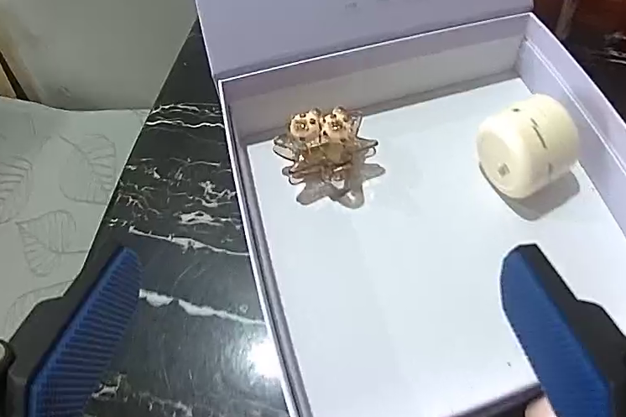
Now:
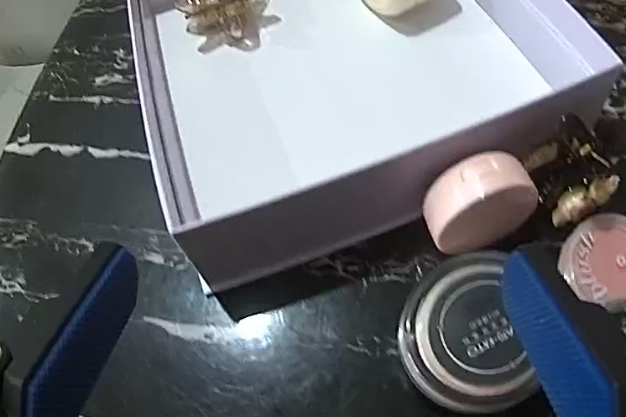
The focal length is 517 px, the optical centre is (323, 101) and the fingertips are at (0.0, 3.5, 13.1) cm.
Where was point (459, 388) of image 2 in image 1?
out of view
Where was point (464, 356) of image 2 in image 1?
out of view
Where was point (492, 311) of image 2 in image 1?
out of view
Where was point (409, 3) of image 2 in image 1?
[535, 188]
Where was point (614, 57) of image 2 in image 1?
out of view
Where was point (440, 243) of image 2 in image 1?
out of view
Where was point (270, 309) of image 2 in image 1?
out of view
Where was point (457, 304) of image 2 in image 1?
out of view
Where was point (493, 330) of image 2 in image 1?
out of view
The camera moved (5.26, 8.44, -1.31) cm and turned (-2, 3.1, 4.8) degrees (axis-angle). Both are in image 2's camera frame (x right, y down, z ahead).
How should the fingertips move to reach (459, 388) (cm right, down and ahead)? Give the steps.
Match in image 1: out of view, so can't triangulate
Depth ≈ 16.4 cm
Right of the camera ≈ 5.0 cm
Down from the camera ≈ 10.5 cm
Offset = (right, down, depth) − fingertips = (5.0, 10.5, 16.4) − (0.0, 3.5, 13.1) = (5.0, 7.0, 3.3) cm
Between the fingers? no
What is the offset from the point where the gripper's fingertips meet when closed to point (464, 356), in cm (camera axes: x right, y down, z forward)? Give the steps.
Match in image 1: out of view, so can't triangulate
Depth ≈ 17.1 cm
Right of the camera ≈ 5.3 cm
Down from the camera ≈ 9.5 cm
Offset = (right, down, depth) − fingertips = (5.3, 9.5, 17.1) − (0.0, 3.5, 13.1) = (5.3, 6.0, 4.0) cm
Between the fingers? no
